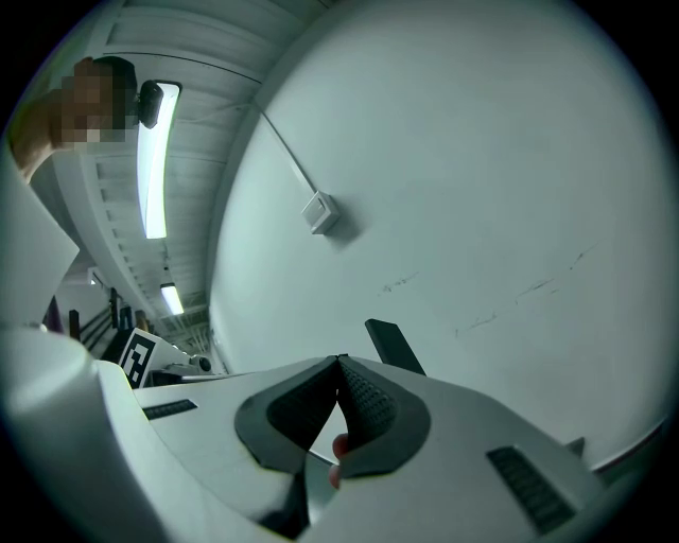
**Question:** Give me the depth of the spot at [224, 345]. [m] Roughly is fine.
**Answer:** 1.99 meters.

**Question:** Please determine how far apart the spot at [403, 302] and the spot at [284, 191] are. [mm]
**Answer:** 559 millimeters.

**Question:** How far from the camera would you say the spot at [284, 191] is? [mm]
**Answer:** 553 millimeters.

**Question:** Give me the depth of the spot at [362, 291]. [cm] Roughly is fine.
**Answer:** 41 centimeters.

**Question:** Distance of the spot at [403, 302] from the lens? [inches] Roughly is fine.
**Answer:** 14 inches.

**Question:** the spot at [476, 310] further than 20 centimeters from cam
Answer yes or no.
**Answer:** Yes.

